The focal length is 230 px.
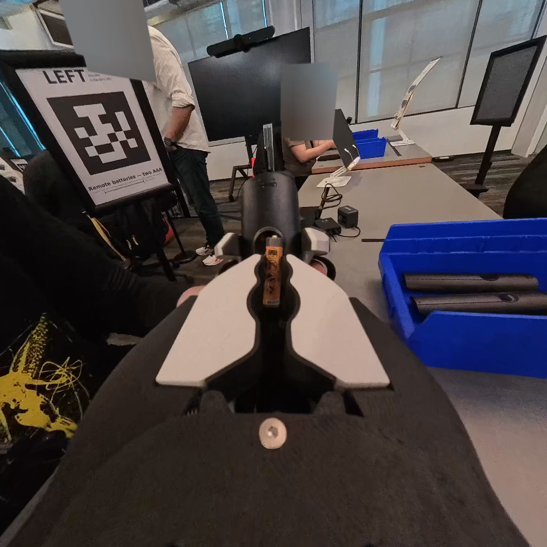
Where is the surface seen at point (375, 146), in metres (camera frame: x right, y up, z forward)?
(0.710, 0.887, 1.603)

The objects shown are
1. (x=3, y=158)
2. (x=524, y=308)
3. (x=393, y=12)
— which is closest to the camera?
(x=524, y=308)

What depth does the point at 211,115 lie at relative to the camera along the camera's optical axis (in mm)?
3434

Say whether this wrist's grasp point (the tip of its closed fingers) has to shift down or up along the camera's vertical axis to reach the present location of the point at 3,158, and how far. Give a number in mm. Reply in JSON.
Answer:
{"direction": "up", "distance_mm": 975}

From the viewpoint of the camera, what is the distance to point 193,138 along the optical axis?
5.437 ft

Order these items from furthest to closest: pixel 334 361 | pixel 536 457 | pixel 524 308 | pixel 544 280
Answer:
pixel 544 280, pixel 524 308, pixel 536 457, pixel 334 361

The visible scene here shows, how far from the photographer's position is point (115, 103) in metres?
0.539

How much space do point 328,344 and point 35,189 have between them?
174.8 cm

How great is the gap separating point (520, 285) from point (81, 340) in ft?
2.131

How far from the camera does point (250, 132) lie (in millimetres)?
3448

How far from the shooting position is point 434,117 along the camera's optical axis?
385.3 cm

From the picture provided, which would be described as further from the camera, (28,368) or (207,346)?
(28,368)

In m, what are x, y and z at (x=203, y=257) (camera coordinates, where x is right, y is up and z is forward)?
(-0.711, 0.164, 2.334)

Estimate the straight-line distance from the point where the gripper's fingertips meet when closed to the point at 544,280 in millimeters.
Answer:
484

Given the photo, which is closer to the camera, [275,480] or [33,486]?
[275,480]

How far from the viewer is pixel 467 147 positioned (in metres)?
3.940

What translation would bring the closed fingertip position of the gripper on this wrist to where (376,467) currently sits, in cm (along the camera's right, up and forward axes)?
(2.0, -4.6, -9.9)

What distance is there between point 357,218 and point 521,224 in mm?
500

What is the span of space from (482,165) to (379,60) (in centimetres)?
363.1

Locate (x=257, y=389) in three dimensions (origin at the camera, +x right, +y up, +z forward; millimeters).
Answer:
(-13, -94, 186)

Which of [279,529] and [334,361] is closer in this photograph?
[279,529]

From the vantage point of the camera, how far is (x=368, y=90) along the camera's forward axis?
3.929 meters

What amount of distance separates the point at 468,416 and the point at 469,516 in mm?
273

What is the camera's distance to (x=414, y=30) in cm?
342.2

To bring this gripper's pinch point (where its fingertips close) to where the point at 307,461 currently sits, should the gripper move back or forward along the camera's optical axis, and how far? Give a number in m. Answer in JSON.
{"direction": "back", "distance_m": 0.099}

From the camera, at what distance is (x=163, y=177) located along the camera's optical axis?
26.19 inches

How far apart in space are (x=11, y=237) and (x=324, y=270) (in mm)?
366
